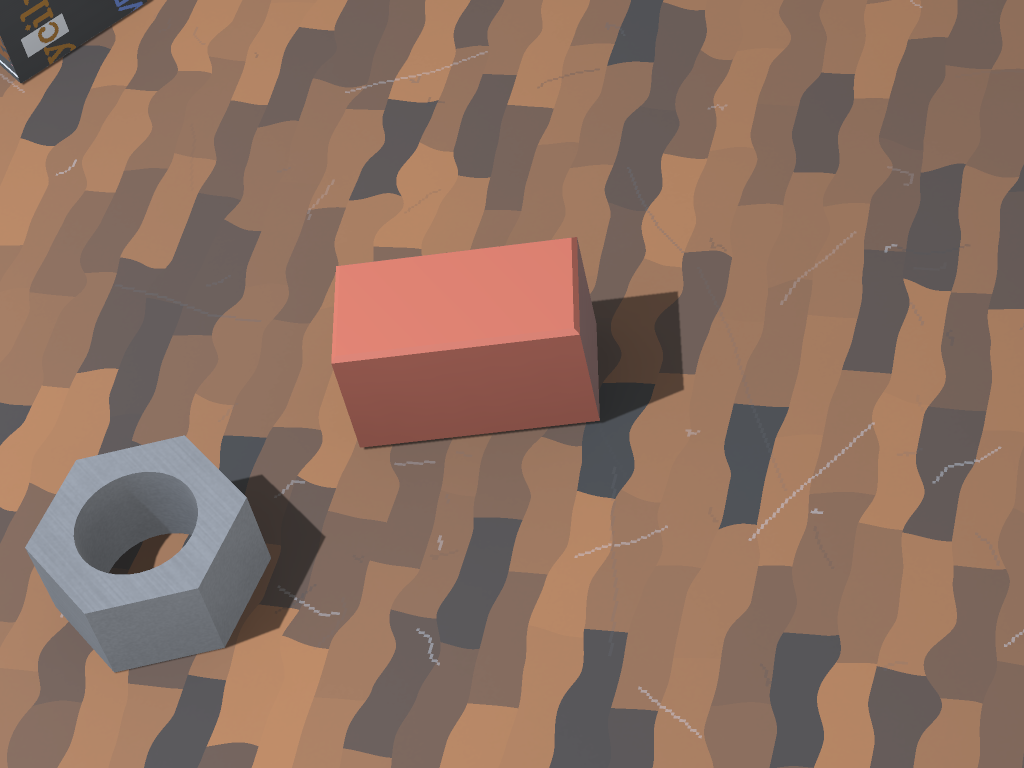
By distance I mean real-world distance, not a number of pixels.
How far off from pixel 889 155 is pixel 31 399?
191mm

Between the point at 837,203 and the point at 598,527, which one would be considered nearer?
the point at 598,527

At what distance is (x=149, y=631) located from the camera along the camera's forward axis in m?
0.519

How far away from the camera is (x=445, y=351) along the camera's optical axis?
0.530 meters

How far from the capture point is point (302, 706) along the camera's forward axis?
515mm

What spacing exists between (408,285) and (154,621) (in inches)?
3.31

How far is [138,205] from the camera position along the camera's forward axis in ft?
2.004

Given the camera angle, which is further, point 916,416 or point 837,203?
point 837,203

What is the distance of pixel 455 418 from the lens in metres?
0.545

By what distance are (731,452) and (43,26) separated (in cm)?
20.9

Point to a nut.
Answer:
(135,513)

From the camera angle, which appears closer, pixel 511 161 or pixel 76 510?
pixel 76 510

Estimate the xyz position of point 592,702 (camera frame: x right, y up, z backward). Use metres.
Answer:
(0.015, -0.060, -0.504)

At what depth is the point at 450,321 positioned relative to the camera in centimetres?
53.3

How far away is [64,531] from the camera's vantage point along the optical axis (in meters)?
0.526

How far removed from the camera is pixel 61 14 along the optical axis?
64.0cm

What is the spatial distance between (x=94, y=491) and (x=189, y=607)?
1.33 inches

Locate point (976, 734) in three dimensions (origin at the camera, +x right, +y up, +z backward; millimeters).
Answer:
(84, -63, -486)
